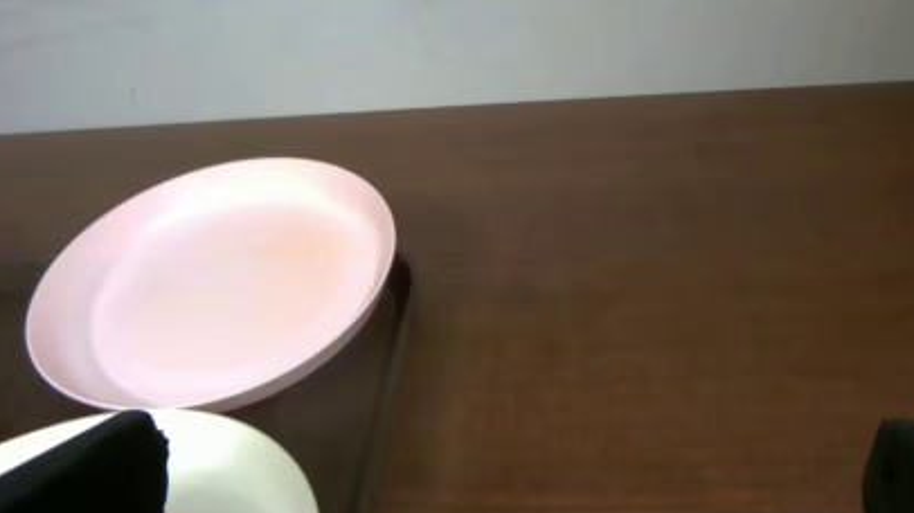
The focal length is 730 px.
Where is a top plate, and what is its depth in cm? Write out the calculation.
Location: (205, 295)
Endpoints: (39, 284), (381, 284)
Size in pixels = 381 − 39 = 342 px
True size ≈ 18.1 cm
Distance = focal length × true size ÷ size in pixels = 730 × 18.1 ÷ 342 = 38.6 cm
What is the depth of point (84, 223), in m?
0.496
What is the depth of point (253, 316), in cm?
38.3
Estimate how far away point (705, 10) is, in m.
0.590
